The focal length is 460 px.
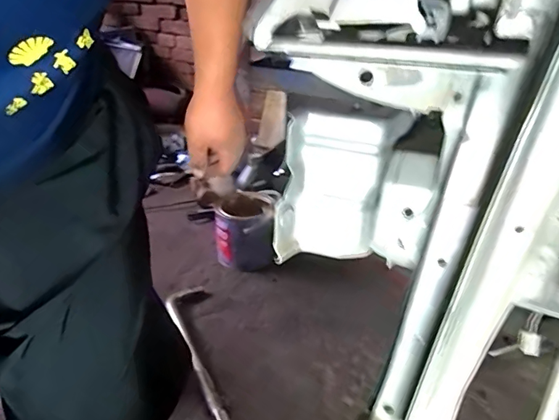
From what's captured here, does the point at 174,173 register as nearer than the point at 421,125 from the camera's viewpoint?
No

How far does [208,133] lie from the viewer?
592mm

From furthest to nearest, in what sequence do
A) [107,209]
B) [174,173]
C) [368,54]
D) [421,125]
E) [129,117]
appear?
[174,173], [129,117], [107,209], [421,125], [368,54]

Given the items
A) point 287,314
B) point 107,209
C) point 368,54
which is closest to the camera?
point 368,54

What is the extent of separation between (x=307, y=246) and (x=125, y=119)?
261mm

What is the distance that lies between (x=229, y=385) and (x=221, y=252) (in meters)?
0.411

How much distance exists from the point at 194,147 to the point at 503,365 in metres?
0.790

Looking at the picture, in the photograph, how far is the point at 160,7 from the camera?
86.75 inches

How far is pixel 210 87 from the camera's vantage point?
553 millimetres

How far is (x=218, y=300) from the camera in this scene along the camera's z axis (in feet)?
3.663

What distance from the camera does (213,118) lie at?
57.8 cm

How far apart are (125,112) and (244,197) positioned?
732 mm

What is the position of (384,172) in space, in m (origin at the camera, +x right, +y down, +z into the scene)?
(0.087, -0.032, 0.383)

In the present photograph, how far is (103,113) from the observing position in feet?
1.637

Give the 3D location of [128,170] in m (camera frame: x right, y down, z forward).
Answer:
(-0.160, -0.042, 0.487)

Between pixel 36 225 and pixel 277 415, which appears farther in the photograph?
pixel 277 415

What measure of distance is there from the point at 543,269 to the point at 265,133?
167.9 centimetres

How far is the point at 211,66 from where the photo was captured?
1.751 feet

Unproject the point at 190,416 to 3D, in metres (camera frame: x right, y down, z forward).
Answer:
(-0.160, 0.371, 0.826)

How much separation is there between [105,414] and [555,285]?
0.390 metres

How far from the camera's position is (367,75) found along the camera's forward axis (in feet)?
1.024

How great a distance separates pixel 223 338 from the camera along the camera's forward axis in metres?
0.975

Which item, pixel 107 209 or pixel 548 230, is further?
pixel 107 209
